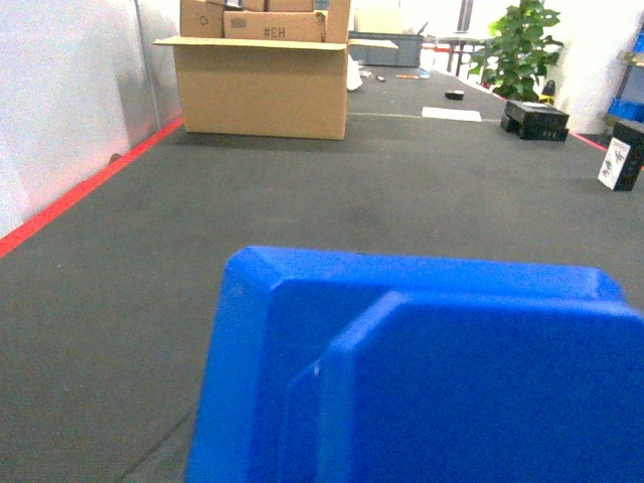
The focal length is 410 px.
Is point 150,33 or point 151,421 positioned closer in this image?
point 151,421

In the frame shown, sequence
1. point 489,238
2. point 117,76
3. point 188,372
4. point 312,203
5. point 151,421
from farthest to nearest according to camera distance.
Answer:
1. point 117,76
2. point 312,203
3. point 489,238
4. point 188,372
5. point 151,421

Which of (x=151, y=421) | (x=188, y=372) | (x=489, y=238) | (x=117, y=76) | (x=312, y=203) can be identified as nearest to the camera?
(x=151, y=421)

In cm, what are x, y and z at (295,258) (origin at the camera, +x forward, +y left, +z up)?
(7.7, 0.7, -0.1)

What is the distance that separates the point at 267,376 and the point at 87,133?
0.98 metres

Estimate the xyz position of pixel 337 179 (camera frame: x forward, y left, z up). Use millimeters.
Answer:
(900, -13, 161)

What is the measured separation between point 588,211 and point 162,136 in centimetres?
108.5

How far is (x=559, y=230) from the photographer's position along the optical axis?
723 mm

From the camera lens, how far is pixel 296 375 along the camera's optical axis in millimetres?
66

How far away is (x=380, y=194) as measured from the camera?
0.83 m

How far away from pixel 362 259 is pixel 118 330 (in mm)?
464

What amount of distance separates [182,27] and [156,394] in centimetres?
103.6

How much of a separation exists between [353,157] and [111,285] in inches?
26.38

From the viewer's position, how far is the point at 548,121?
1.22 meters

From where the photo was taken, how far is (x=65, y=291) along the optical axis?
1.708ft

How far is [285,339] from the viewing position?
66mm

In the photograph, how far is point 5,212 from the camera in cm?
64.6

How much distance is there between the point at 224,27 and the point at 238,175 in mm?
457

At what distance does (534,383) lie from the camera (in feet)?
0.16

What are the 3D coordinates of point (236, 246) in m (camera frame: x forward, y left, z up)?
(0.636, 0.148, 0.010)

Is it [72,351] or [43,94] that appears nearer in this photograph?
[72,351]

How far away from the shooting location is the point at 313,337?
6.7cm

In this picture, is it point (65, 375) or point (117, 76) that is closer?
point (65, 375)
